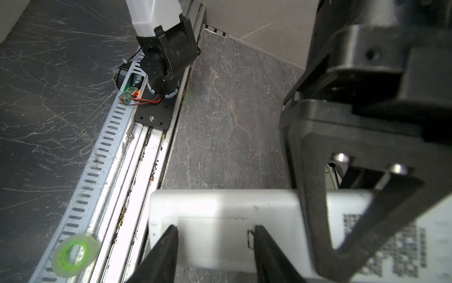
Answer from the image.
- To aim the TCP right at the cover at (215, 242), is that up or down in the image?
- down
